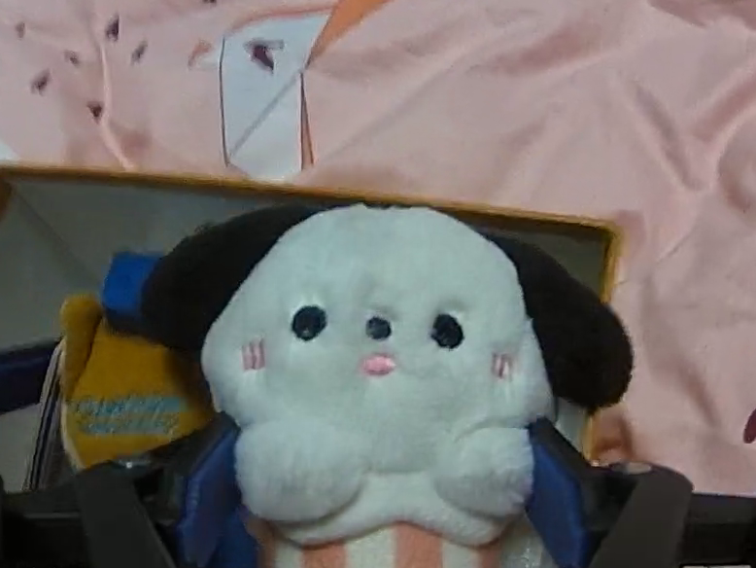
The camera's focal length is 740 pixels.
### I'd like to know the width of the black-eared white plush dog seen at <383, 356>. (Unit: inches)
I'd put it at 2 in.

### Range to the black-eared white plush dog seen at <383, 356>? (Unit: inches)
Estimated at 5 in.

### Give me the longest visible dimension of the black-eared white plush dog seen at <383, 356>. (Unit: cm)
8 cm.

